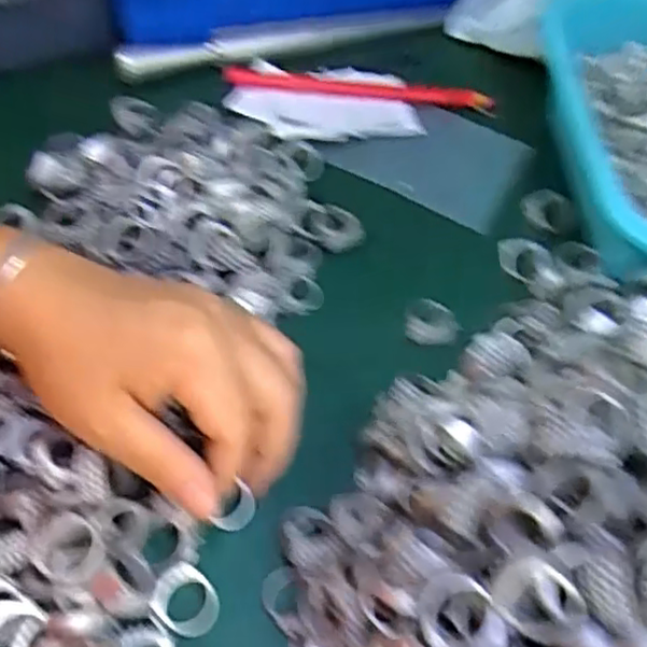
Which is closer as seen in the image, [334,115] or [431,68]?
[334,115]

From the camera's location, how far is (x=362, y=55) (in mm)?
483

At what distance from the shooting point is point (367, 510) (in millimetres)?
293

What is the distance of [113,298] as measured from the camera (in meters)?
0.27

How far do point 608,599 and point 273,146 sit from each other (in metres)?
0.29

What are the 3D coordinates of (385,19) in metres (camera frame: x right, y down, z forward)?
(0.042, -0.206, 0.502)

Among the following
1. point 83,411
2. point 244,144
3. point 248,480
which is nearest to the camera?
point 83,411

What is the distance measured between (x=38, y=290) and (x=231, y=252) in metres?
0.11

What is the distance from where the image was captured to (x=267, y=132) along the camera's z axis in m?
0.43

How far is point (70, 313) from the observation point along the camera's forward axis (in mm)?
265

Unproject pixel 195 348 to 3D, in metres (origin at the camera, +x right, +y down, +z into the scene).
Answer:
(-0.046, 0.009, 0.267)

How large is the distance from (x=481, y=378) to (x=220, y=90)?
0.26 m

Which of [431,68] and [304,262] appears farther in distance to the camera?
[431,68]

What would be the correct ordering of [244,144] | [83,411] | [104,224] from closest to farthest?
[83,411]
[104,224]
[244,144]

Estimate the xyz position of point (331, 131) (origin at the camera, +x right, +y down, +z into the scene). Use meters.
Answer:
(0.004, -0.114, 0.439)

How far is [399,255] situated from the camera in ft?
1.28

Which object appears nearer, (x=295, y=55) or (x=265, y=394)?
(x=265, y=394)

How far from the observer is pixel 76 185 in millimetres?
388

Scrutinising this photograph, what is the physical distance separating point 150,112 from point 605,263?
10.81 inches

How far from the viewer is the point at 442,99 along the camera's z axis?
46.5 cm

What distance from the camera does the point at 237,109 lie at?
446 millimetres

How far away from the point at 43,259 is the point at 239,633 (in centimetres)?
16.5

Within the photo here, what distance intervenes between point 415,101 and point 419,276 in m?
0.14
